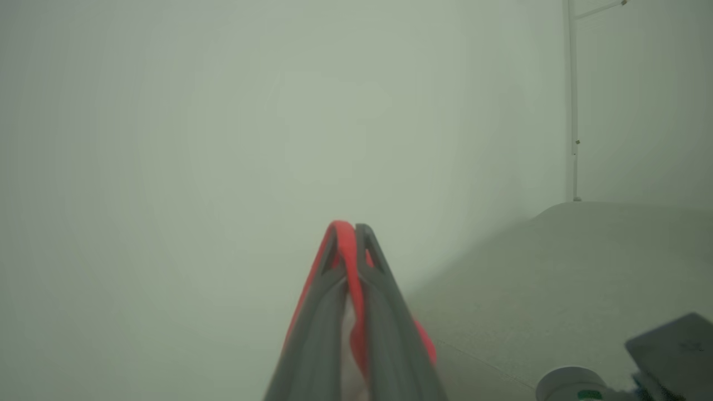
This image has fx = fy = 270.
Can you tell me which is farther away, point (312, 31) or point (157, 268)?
Point (312, 31).

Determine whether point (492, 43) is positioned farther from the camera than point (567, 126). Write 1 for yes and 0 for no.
0

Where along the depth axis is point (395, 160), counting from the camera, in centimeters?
Around 74.0 centimeters.

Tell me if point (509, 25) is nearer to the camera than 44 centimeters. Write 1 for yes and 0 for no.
0

